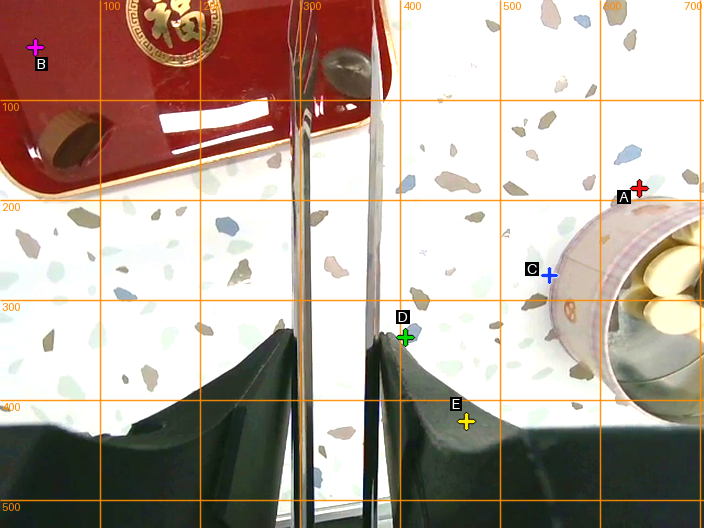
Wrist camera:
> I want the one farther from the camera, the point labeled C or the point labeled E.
point labeled C
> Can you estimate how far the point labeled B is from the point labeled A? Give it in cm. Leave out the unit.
38.9
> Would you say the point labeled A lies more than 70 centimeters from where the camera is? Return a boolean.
false
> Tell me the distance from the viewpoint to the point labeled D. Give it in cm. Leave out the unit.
30.5
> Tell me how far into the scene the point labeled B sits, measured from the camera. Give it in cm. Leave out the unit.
25.0
